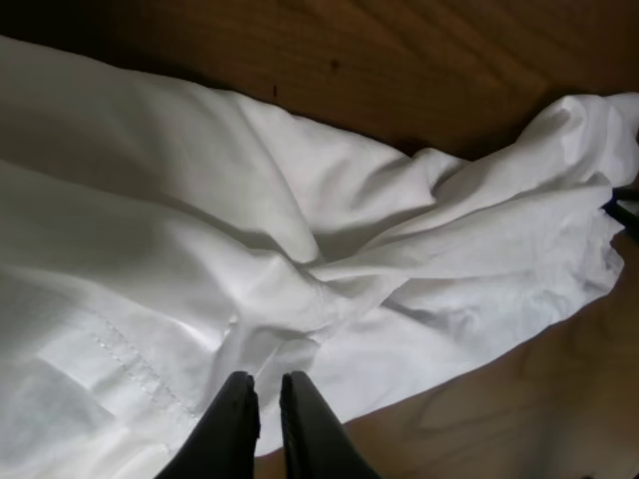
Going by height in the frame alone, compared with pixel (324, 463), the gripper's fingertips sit higher.
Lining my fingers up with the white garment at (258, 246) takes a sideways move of 0.004 m to the left.
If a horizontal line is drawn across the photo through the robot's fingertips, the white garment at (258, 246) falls above it.
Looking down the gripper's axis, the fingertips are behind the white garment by 0.094 m.
